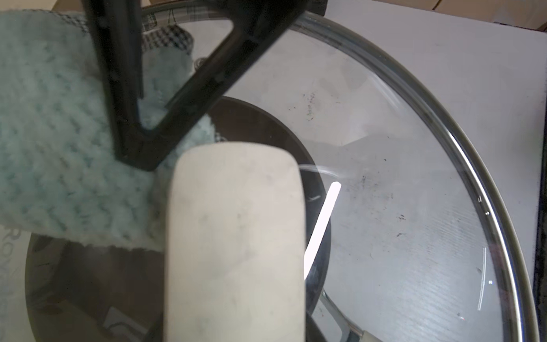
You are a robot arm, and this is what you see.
I wonder if the surface at (x=114, y=118) is further away from the camera than the surface at (x=428, y=15). Answer yes or no.
No
Is the surface at (x=506, y=28) or the surface at (x=290, y=323) the nearer one?
The surface at (x=290, y=323)
Guess how far the surface at (x=58, y=140) is from the lens.
Approximately 102 millimeters
What's the depth of the surface at (x=111, y=155) in this frame?
Approximately 103 millimeters
Where along the depth axis is the surface at (x=137, y=184), counting from the camera?
Approximately 105 millimeters
